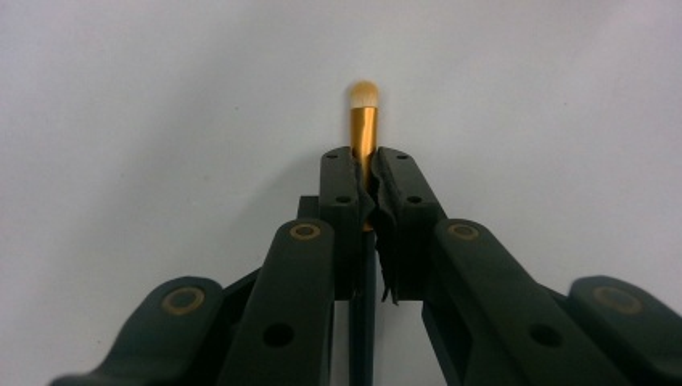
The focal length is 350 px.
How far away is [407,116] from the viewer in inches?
4.27

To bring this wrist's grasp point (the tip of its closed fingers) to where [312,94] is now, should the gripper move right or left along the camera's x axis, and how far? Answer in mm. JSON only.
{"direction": "left", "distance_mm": 18}

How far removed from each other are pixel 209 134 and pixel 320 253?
0.058 metres

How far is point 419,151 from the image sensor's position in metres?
0.109

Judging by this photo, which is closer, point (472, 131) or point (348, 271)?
point (348, 271)

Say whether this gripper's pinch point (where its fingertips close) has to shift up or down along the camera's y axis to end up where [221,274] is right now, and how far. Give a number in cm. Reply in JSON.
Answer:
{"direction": "down", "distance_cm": 2.3}

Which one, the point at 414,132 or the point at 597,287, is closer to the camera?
the point at 597,287

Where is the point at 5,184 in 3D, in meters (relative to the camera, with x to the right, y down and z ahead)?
(-0.099, -0.003, 0.102)

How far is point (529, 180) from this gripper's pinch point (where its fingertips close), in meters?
0.052

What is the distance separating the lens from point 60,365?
0.107m

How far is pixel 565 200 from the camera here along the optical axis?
0.373 feet

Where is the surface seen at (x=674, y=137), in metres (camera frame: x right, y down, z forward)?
(0.110, -0.018, 0.114)

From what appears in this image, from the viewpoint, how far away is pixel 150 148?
4.10 inches

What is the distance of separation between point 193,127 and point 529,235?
0.112 metres

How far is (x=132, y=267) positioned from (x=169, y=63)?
0.206ft

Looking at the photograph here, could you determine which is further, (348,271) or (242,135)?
(242,135)

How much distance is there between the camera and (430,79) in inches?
4.25

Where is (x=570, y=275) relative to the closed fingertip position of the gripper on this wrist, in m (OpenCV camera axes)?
(0.067, 0.026, 0.004)

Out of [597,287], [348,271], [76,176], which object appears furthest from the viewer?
[76,176]

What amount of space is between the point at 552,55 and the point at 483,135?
0.034 meters

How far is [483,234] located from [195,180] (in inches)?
3.22

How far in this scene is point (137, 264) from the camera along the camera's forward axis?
10.6cm

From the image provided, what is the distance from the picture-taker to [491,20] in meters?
0.108

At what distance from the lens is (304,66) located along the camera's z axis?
0.345 feet

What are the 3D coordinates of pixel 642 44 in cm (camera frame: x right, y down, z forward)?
(9.7, -4.8, 11.1)

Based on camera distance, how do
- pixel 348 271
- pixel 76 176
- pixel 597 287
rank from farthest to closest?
pixel 76 176 > pixel 348 271 > pixel 597 287

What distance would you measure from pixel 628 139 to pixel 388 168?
8.5cm
